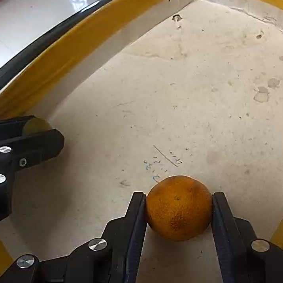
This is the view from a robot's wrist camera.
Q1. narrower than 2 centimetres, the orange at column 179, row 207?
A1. No.

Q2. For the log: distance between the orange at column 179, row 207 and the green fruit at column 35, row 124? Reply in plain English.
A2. The orange at column 179, row 207 and the green fruit at column 35, row 124 sit about 11.4 centimetres from each other.

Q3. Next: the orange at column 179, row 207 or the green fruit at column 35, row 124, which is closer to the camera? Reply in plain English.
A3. Of the orange at column 179, row 207 and the green fruit at column 35, row 124, nearest the camera position is the orange.

